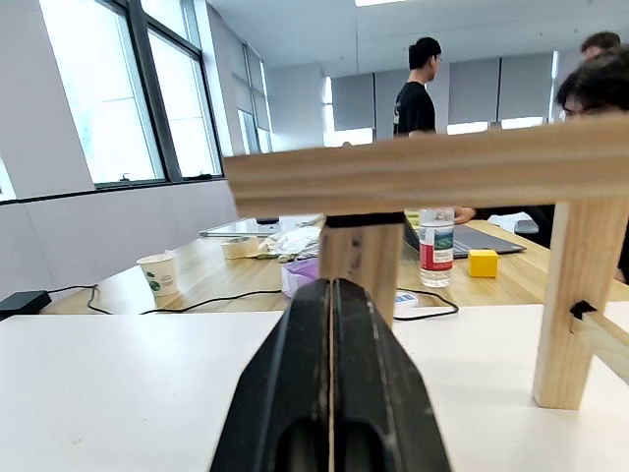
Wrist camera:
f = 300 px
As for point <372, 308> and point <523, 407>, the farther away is point <523, 407>.
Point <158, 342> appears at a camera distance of 45 centimeters.
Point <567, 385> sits 26 centimeters from the camera.
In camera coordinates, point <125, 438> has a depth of 29 centimeters.
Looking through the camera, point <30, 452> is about 27 centimeters away.
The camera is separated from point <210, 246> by 109 centimeters.
